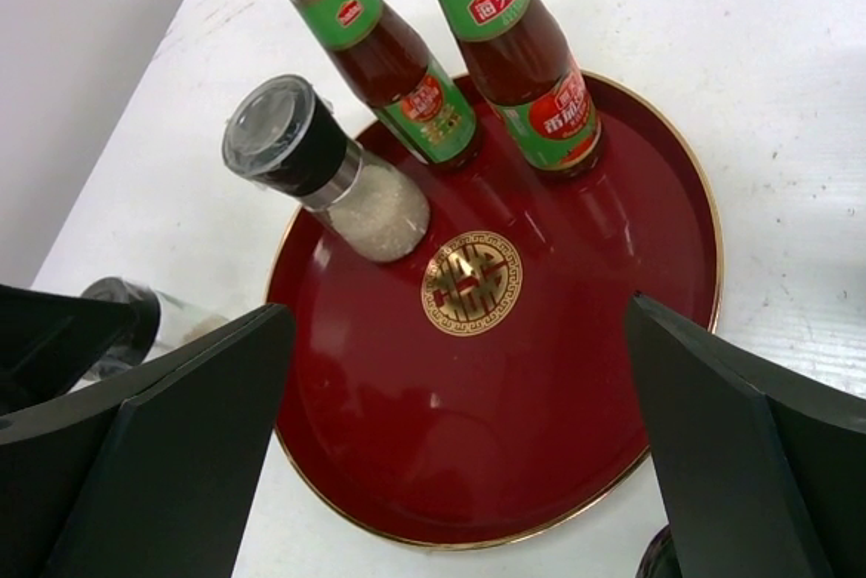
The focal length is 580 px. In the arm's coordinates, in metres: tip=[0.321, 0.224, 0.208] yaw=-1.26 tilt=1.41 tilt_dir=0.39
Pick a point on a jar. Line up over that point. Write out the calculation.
Jar: at (323, 168)
Going straight down, the gripper lands at: (626, 439)
Error right in the picture ≈ -0.122 m
Error up in the picture ≈ 0.135 m
Picture right, in the arm's axes = (cos(yaw), sin(yaw)) = (cos(-1.26), sin(-1.26)) = (0.306, -0.952)
Picture up, in the arm's axes = (-sin(yaw), cos(yaw)) = (0.952, 0.306)
Move = error right · picture right + error up · picture up = -0.122 · (0.306, -0.952) + 0.135 · (0.952, 0.306) = (0.091, 0.157) m
Target = tip + move = (0.321, 0.224) + (0.091, 0.157) = (0.412, 0.381) m
Distance to move = √(0.091² + 0.157²) = 0.181 m
Lined up already (within 0.02 m)? 0.181 ≥ 0.02, so no
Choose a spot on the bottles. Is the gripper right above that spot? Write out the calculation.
Bottles: at (388, 55)
Going straight down, the gripper lands at: (626, 439)
Error right in the picture ≈ -0.078 m
Error up in the picture ≈ 0.192 m
Picture right, in the arm's axes = (cos(yaw), sin(yaw)) = (cos(-1.26), sin(-1.26)) = (0.306, -0.952)
Picture up, in the arm's axes = (-sin(yaw), cos(yaw)) = (0.952, 0.306)
Move = error right · picture right + error up · picture up = -0.078 · (0.306, -0.952) + 0.192 · (0.952, 0.306) = (0.159, 0.133) m
Target = tip + move = (0.321, 0.224) + (0.159, 0.133) = (0.480, 0.357) m
Distance to move = √(0.159² + 0.133²) = 0.207 m
Lined up (within 0.02 m)? 0.207 ≥ 0.02, so no
